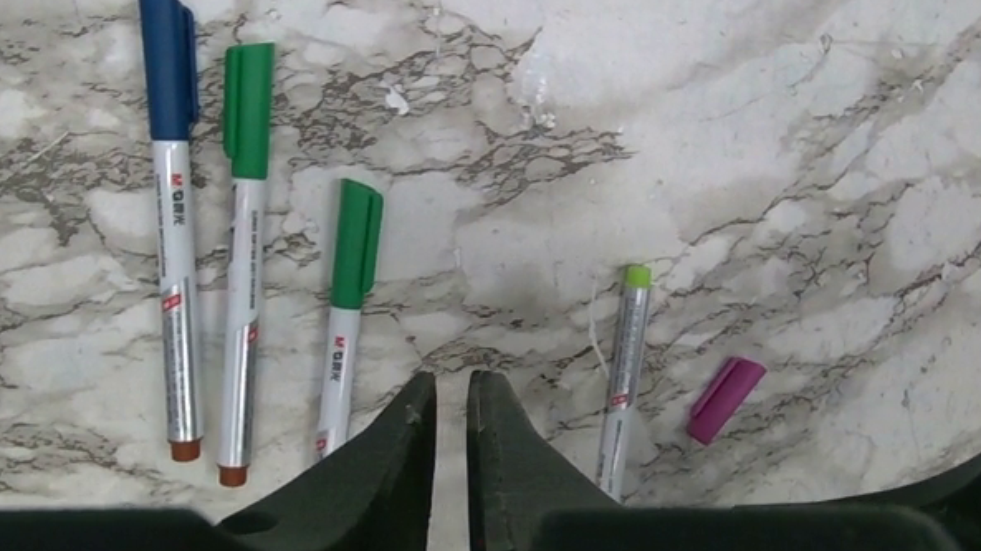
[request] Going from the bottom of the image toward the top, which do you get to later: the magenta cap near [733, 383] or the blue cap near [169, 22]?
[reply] The blue cap
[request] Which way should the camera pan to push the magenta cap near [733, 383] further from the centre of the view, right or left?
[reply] Left
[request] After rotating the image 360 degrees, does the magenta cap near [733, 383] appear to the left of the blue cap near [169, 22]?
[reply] No
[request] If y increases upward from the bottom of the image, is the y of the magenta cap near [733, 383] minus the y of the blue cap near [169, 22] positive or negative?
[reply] Negative
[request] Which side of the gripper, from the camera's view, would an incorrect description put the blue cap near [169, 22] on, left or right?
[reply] Right
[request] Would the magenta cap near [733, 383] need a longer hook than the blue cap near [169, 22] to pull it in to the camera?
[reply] Yes
